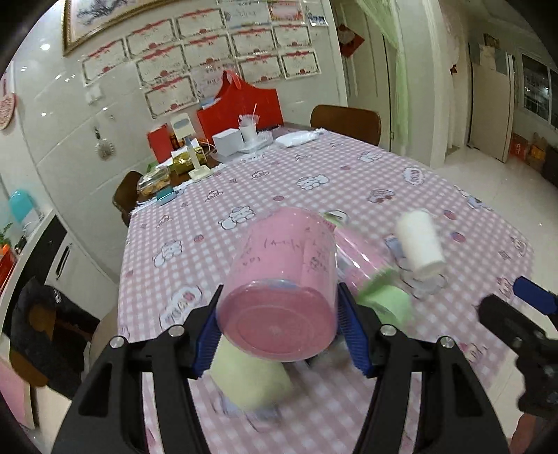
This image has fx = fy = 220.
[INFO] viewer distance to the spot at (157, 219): 21 inches
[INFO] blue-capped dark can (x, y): Not in the image
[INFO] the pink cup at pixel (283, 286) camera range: 3 inches
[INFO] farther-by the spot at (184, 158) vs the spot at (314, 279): 26 inches
